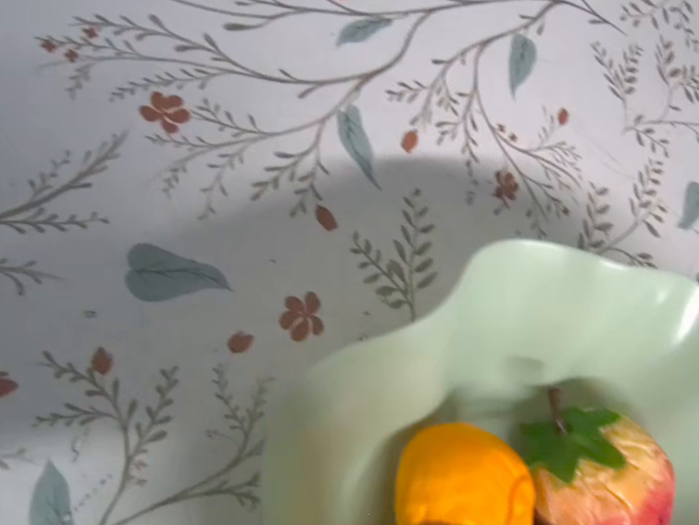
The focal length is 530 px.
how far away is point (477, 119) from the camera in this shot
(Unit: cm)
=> 23.9
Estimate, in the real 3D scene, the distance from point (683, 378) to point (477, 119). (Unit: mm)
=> 132
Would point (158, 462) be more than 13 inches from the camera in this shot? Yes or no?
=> no
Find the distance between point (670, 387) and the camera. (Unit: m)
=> 0.188
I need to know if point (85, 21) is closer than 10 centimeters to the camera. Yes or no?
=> no
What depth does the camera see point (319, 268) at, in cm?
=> 20.1
